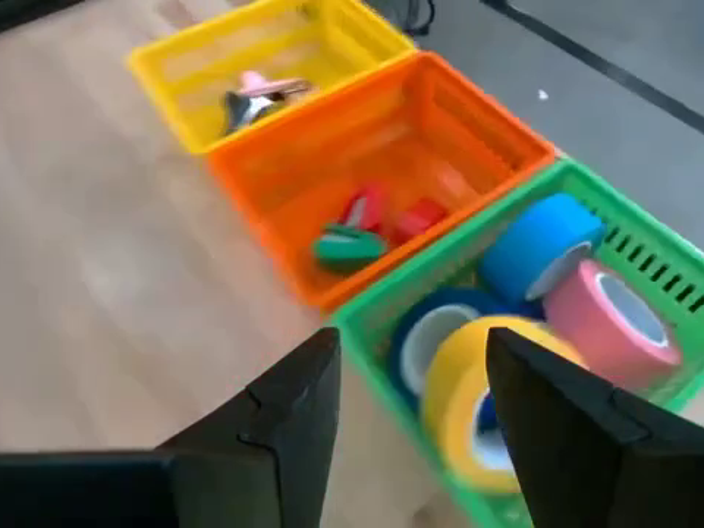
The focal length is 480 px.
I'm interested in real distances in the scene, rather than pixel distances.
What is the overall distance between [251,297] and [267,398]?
20.7 centimetres

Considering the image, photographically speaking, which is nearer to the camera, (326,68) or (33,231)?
(33,231)

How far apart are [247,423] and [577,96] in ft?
5.53

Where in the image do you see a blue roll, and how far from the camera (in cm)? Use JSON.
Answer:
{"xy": [540, 241], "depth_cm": 20.9}

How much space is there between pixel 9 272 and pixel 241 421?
0.30m

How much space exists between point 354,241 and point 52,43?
354mm

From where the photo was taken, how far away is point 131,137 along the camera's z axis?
352 millimetres

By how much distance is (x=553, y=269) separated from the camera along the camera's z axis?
20.9cm

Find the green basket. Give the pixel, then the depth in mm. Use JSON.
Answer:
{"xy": [697, 299], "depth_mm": 201}

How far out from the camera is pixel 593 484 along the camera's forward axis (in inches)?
2.49

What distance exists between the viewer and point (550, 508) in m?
0.08

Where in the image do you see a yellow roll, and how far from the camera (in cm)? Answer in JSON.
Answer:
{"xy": [462, 389], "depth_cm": 15.9}

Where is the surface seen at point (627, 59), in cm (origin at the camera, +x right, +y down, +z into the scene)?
(94.1, -70.1, 155.9)

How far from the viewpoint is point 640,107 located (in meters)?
1.44

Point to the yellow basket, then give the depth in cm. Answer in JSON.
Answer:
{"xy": [191, 74], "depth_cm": 33.2}

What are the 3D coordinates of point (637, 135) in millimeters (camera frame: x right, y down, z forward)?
(860, -387, 1374)

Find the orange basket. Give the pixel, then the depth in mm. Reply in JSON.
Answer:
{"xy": [475, 125], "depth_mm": 275}

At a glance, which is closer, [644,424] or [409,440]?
[644,424]

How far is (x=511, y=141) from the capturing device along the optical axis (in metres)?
0.26

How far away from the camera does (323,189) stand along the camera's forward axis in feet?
1.00

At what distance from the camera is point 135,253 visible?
297 millimetres

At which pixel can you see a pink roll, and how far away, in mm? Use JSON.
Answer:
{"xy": [607, 326], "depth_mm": 192}

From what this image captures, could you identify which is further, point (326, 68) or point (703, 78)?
point (703, 78)
